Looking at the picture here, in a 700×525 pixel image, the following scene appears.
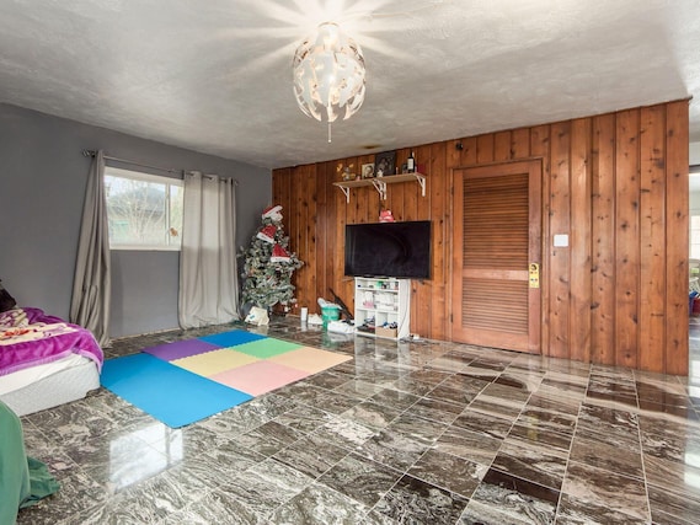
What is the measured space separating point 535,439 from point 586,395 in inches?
39.0

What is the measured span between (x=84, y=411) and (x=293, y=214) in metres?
4.06

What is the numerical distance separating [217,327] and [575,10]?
511cm

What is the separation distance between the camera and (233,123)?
3990mm

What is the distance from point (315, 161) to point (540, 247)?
353cm

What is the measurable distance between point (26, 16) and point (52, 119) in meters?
2.01

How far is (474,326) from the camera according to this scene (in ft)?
14.1

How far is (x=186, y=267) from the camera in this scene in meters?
5.01

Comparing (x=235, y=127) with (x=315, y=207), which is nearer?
(x=235, y=127)

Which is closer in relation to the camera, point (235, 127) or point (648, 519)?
point (648, 519)

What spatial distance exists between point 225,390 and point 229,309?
9.21 feet

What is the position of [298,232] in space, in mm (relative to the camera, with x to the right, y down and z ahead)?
(-871, -500, 5960)

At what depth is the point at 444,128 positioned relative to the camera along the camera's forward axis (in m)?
4.04

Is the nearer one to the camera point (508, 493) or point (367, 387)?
point (508, 493)

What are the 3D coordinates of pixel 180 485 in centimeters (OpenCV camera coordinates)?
(-82, 107, 171)

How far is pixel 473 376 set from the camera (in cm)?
318

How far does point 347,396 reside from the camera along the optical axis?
2.75 metres

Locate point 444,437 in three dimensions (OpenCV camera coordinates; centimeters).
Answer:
(58, 106, 215)

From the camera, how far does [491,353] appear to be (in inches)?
155

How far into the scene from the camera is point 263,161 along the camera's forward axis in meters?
5.70

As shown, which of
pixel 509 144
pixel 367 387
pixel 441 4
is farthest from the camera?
pixel 509 144

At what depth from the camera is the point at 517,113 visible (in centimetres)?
358

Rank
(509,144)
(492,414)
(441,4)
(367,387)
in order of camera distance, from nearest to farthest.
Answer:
1. (441,4)
2. (492,414)
3. (367,387)
4. (509,144)
